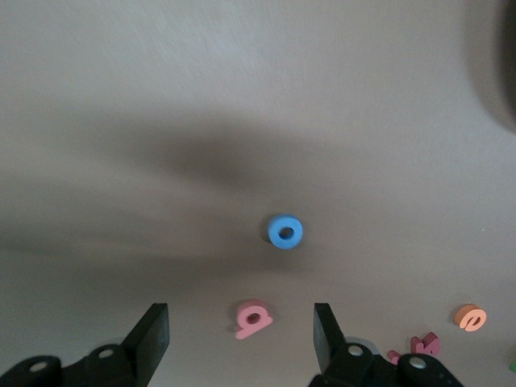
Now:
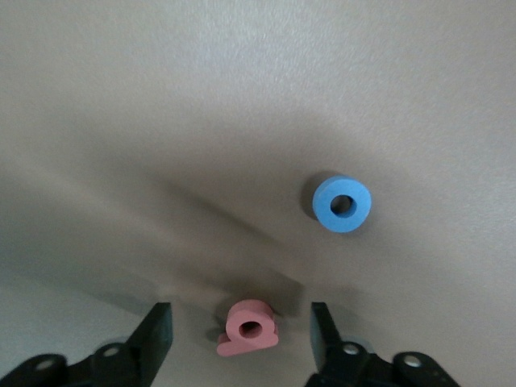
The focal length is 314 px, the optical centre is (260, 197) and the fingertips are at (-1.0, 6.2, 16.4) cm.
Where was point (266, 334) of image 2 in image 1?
[263, 318]
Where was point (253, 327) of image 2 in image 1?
[255, 317]
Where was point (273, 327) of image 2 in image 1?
[266, 313]
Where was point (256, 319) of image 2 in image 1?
[255, 311]
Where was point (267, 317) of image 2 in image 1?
[262, 307]
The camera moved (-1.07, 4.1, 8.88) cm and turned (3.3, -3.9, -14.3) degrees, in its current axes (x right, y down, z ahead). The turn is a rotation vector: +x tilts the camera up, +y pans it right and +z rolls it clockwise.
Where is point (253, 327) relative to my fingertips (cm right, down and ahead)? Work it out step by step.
Match in image 1: (255, 317)
Lens distortion: small
With the camera's turn undone = (255, 317) rotated by (-3.3, 3.9, 14.3) degrees = (244, 335)
Disparity in x = 244 - 253 = -9 px, too small to triangulate
Estimated depth ≈ 16.2 cm
Right of the camera = (x - centre x) × depth / focal length = (253 - 260) × 16.2 / 314 = -0.4 cm
Down from the camera = (y - centre y) × depth / focal length = (327 - 197) × 16.2 / 314 = 6.7 cm
Offset = (right, down, depth) - fingertips = (-0.4, 6.7, 16.2) - (-1.0, 6.2, 16.4) = (0.6, 0.5, -0.2) cm
Between the fingers? yes
